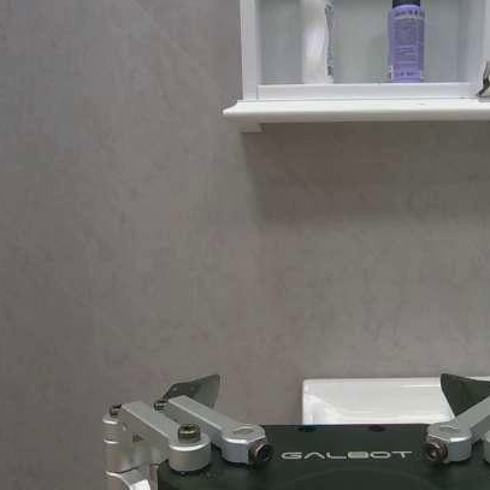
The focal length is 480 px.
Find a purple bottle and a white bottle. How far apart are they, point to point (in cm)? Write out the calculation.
Purple bottle: pixel (407, 16), depth: about 56.0 cm
White bottle: pixel (317, 6), depth: about 56.5 cm
Offset in the image plane: about 10.8 cm
Depth offset = 56.5 - 56.0 = 0.5 cm
Total distance = sqrt(offset in the image plane^2 + depth offset^2) = sqrt(10.8^2 + 0.5^2) = 10.8 cm
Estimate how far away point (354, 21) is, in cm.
63.3
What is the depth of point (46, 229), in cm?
69.6
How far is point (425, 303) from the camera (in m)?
0.70
